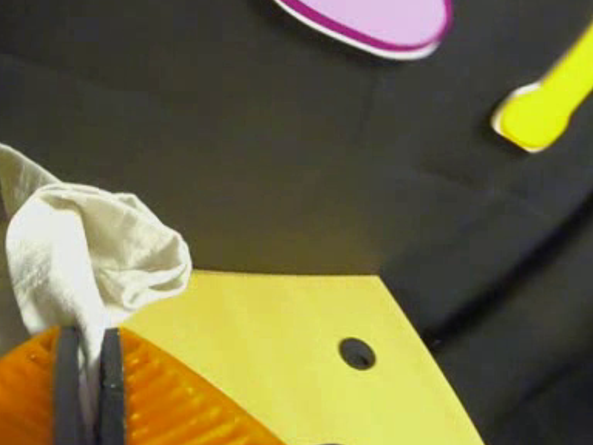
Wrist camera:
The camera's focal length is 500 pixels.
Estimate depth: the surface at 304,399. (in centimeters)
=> 46.2
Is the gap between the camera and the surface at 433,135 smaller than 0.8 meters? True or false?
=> True.
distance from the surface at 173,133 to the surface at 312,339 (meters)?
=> 0.335
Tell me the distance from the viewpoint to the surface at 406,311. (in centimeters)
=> 77.1
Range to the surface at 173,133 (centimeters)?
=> 27.7
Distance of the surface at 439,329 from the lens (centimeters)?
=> 84.3
